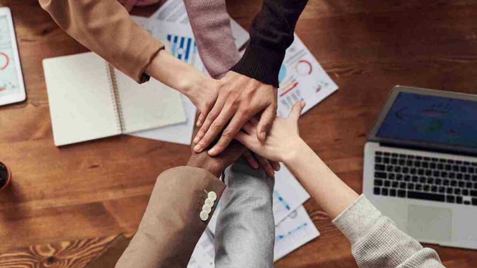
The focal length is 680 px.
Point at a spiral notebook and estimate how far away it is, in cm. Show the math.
Location: (104, 100)
Edge pixels: (47, 91), (185, 114)
Span in the image = √((185 - 47)² + (114 - 91)²) = 140 px
True span ≈ 27.5 cm
Depth = focal length · true span / span in the image = 680 · 27.5 / 140 = 133.6 cm
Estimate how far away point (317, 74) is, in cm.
137.9
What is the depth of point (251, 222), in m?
1.136
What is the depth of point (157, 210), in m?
1.068
